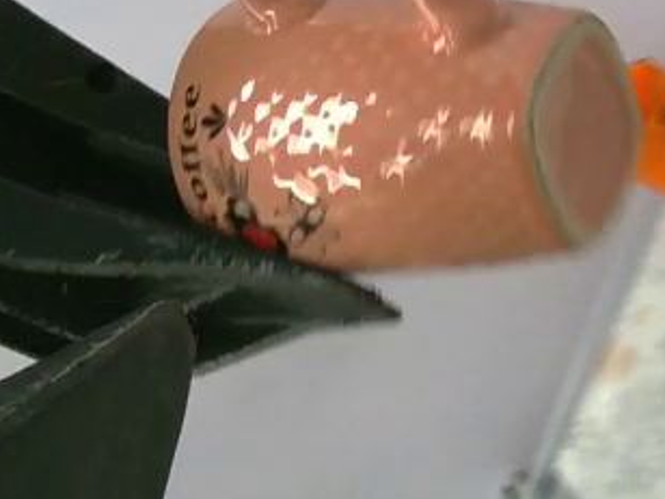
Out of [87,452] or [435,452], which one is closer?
[87,452]

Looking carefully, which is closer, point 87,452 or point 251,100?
point 87,452

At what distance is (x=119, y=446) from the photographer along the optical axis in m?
0.125

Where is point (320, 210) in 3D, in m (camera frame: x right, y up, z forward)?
(-0.002, 0.008, 0.188)

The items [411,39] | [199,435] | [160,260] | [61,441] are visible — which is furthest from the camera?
[199,435]

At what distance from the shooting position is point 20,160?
22.5 centimetres

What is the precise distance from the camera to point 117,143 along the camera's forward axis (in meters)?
0.216

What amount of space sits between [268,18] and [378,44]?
1.15 inches

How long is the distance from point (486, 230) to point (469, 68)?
3.0 centimetres

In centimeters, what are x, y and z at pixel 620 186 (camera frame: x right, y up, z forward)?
(5.7, 1.2, 17.8)

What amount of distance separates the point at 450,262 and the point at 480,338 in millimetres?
627

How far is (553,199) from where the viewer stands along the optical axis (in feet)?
0.535

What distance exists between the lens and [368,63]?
0.177 meters

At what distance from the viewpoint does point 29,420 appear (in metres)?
0.101

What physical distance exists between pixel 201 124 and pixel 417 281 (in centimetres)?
59.3

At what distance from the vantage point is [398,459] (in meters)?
0.810

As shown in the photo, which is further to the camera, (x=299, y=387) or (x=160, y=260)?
(x=299, y=387)

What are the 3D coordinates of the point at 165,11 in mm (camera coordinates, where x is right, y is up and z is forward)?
(-126, 183, 733)

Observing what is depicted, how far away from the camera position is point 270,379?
78.8cm

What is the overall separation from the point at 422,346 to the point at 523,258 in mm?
623

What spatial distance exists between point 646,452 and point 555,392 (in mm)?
186

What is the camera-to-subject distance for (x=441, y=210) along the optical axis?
173 mm

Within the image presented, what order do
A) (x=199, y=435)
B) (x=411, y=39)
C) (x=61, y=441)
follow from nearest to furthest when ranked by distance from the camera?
(x=61, y=441)
(x=411, y=39)
(x=199, y=435)
